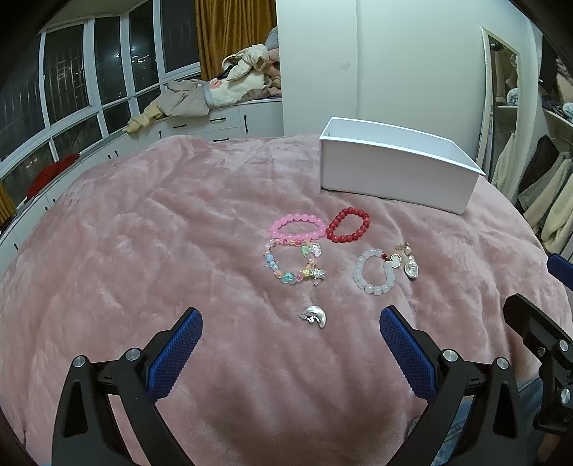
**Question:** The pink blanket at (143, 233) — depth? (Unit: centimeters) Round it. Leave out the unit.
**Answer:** 30

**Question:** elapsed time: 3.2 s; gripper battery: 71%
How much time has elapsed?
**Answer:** The elapsed time is 3.2 s.

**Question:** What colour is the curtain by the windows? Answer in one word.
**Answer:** Brown

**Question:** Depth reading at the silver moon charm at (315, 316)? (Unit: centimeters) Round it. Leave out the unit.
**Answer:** 22

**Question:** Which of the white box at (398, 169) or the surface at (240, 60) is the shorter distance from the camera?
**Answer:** white box at (398, 169)

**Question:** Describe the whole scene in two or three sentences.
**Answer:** Several beaded bracelets and small silver charms are spread out on a bed with a dusty pink cover, with an open white box behind them. Dark windows, a curtain and a pile of clothes are in the background. Black gripper fingers with blue tips reach in from the bottom and right edges.

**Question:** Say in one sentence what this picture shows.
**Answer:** It shows a robot gripper's view of bracelets and charms laid out on a bed near a white box.

